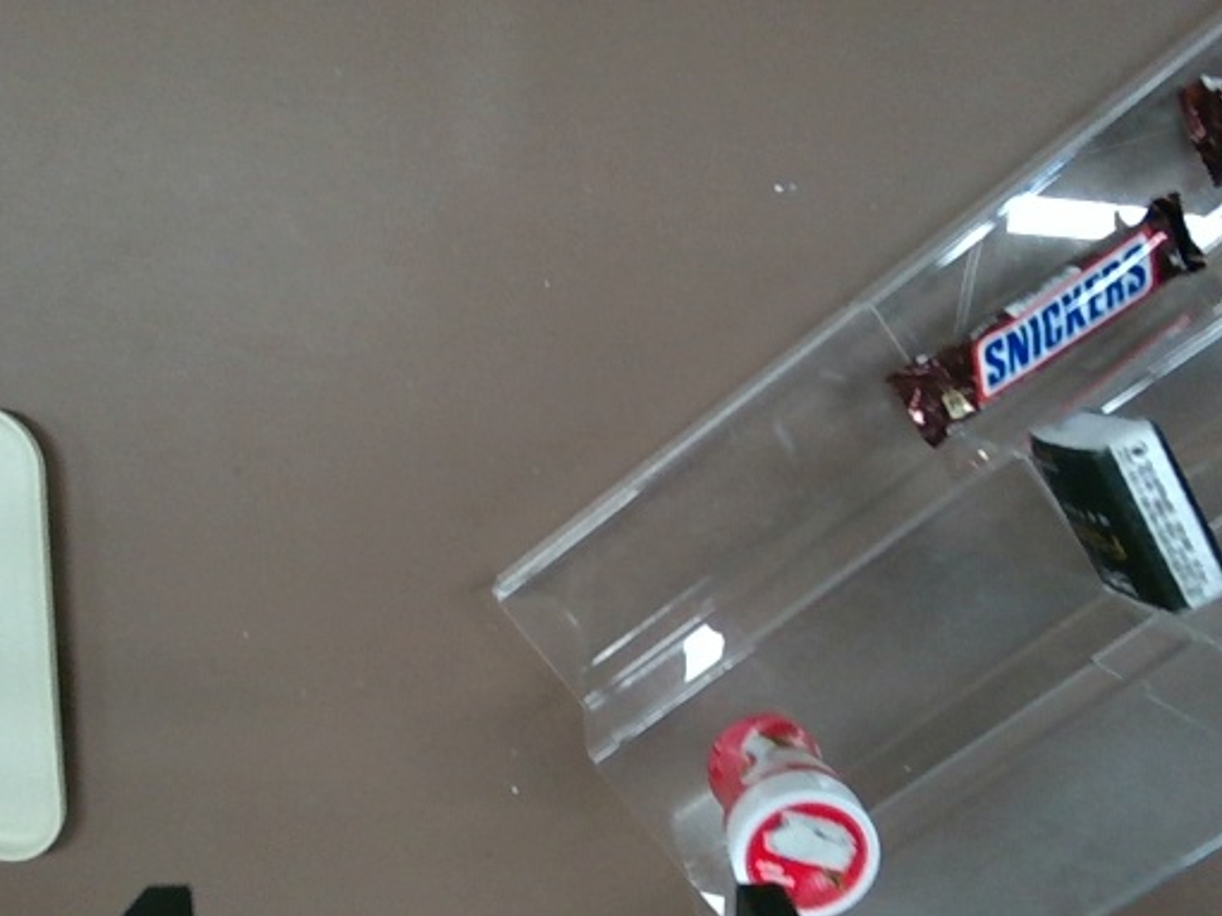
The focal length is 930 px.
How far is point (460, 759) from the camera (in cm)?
52.4
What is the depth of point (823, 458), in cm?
47.8
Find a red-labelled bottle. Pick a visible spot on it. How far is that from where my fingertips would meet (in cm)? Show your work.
Where the fingertips would meet: pixel (469, 892), depth ≈ 15.5 cm
Red-labelled bottle: pixel (787, 816), depth ≈ 33.9 cm
Ahead = object depth - fingertip depth = 33.9 - 15.5 = 18.4 cm
Right of the fingertips ≈ 10.6 cm
Down from the fingertips ≈ 3.6 cm
Total distance = sqrt(ahead^2 + right^2 + down^2) = sqrt(18.4^2 + 10.6^2 + 3.6^2) = 21.5 cm
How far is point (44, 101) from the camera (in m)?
0.462
